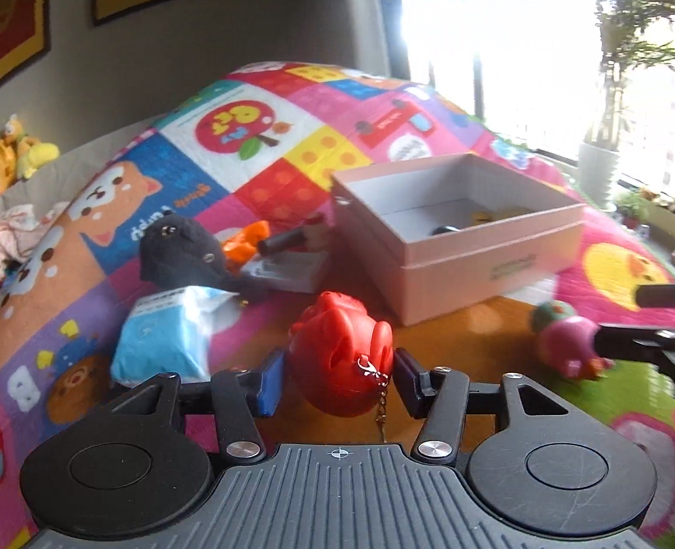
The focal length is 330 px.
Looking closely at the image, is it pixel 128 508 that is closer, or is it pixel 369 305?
pixel 128 508

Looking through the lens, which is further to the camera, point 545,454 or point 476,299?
point 476,299

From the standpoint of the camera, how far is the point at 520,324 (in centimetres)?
22.0

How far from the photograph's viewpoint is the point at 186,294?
0.742 feet

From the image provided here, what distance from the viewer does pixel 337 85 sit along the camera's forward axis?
0.549 metres

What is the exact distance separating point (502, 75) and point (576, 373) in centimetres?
295.4

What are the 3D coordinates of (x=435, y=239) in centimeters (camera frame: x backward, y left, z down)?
(-20.4, -6.4, -2.2)

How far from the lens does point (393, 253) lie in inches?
8.81

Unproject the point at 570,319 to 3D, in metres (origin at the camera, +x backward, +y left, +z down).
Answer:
(-0.167, -0.149, 0.029)

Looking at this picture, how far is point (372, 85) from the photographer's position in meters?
0.585

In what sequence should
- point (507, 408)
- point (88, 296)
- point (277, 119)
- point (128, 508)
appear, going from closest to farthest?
point (128, 508) → point (507, 408) → point (88, 296) → point (277, 119)

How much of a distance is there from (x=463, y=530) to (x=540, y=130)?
2846 mm

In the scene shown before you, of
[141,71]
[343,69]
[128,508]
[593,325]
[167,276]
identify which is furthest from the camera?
[141,71]

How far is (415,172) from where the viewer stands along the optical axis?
388 mm

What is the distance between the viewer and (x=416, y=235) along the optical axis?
1.166ft

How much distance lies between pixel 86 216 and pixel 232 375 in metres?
0.390

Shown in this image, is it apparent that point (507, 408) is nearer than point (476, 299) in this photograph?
Yes

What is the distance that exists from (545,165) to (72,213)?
2.648ft

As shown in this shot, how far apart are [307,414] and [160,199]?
1.112 ft

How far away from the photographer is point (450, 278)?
22.1 cm

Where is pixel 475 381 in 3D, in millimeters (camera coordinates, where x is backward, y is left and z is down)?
(-187, -88, 68)

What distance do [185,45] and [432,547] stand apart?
1429mm

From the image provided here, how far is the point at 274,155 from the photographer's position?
0.448 metres
